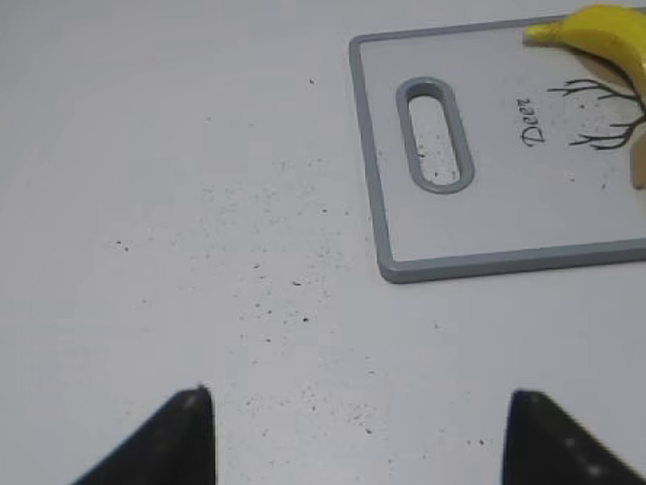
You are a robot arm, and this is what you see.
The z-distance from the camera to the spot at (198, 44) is 556 millimetres.
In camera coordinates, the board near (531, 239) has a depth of 405 millimetres.
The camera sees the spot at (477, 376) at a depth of 361 millimetres.
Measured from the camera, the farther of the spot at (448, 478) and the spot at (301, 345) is the spot at (301, 345).
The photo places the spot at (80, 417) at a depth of 364 millimetres.
